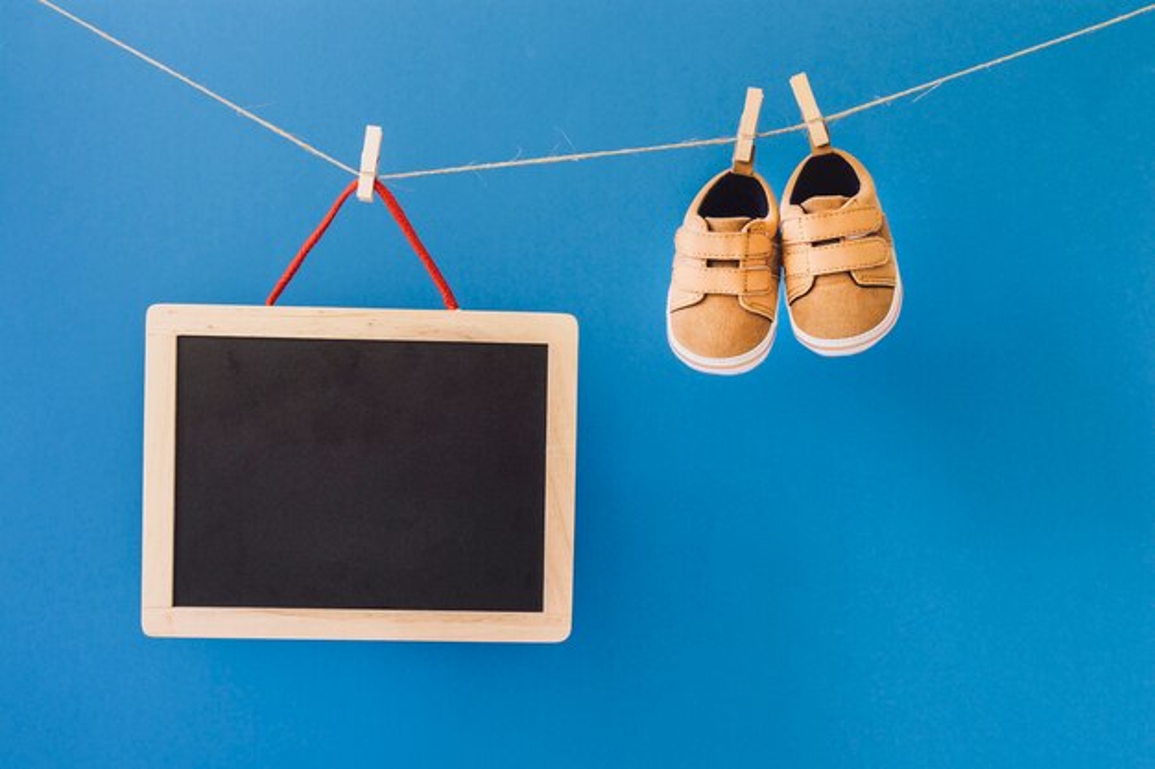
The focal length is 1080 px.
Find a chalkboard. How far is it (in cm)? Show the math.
Location: (358, 473)
Edges: (148, 469), (569, 476)
Apparent span = sqrt((569 - 148)^2 + (476 - 469)^2) = 421 px
Real span ≈ 22.9 cm
Depth = focal length * real span / apparent span = 1080 * 22.9 / 421 = 58.7 cm
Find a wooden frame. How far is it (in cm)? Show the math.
Location: (355, 618)
Edges: (144, 471), (572, 478)
Apparent span = sqrt((572 - 144)^2 + (478 - 471)^2) = 428 px
Real span ≈ 23.0 cm
Depth = focal length * real span / apparent span = 1080 * 23.0 / 428 = 58.0 cm
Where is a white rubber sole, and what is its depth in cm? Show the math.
Location: (853, 340)
Edges: (803, 345), (901, 312)
Apparent span = sqrt((901 - 803)^2 + (345 - 312)^2) = 103 px
Real span ≈ 5.6 cm
Depth = focal length * real span / apparent span = 1080 * 5.6 / 103 = 58.7 cm
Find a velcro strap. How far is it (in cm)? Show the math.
Location: (836, 257)
Edges: (783, 262), (890, 251)
Apparent span = sqrt((890 - 783)^2 + (262 - 251)^2) = 108 px
Real span ≈ 5.8 cm
Depth = focal length * real span / apparent span = 1080 * 5.8 / 108 = 58.0 cm
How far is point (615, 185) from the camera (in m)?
0.687
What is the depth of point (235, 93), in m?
0.680
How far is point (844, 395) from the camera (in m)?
0.688
